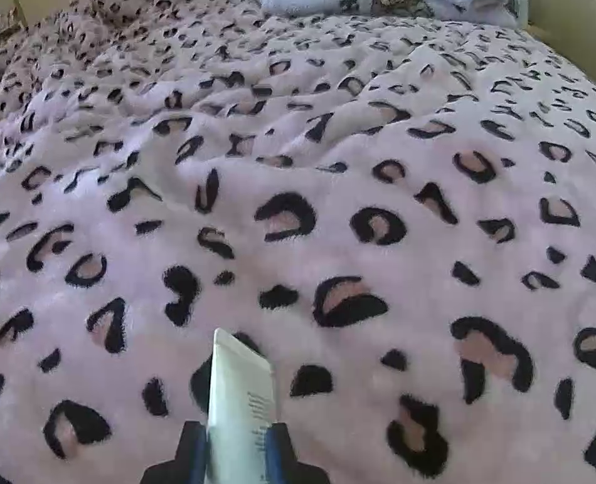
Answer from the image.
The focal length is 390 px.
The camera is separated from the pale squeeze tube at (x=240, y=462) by 9 cm.
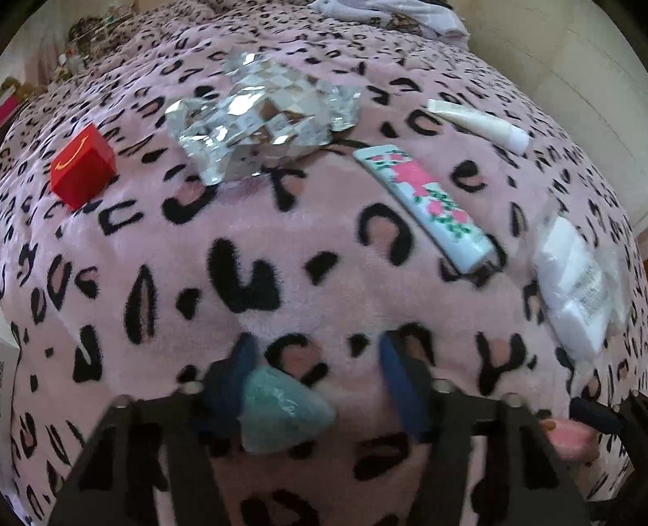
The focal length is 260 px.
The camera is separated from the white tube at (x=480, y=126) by 18 cm.
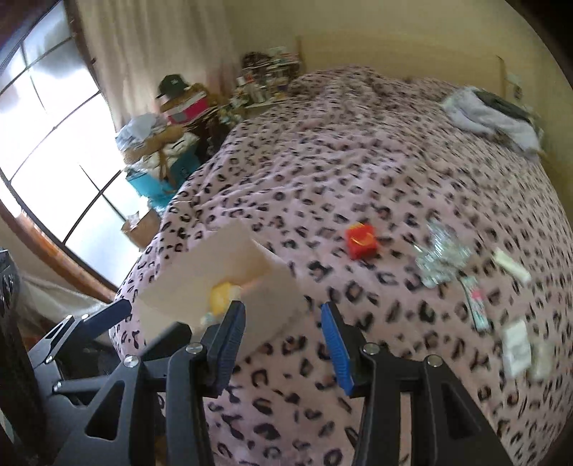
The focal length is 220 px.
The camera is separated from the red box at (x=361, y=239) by 38 cm.
